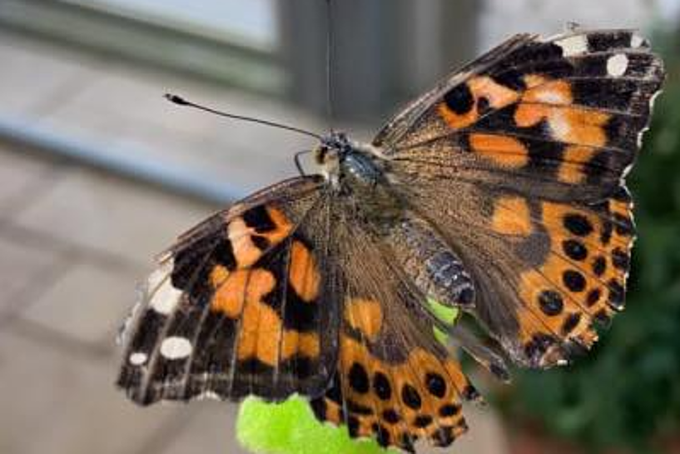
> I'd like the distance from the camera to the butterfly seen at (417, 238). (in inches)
7.4 inches
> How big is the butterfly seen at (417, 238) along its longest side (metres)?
0.058 metres
